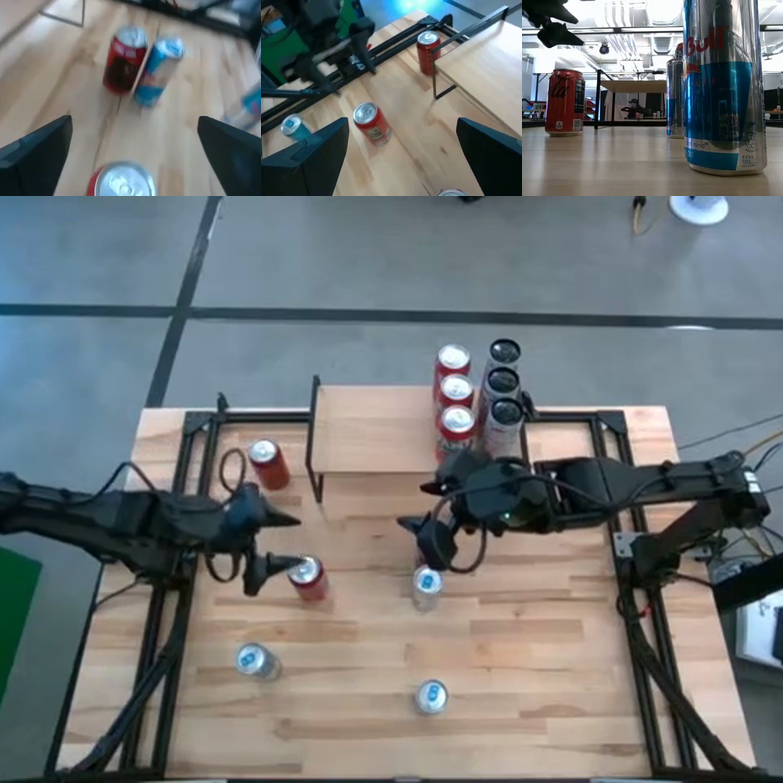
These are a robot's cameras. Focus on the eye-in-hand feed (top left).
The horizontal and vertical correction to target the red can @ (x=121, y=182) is 0.01 m to the left and 0.08 m down.
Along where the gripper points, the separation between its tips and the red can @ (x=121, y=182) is 0.03 m.
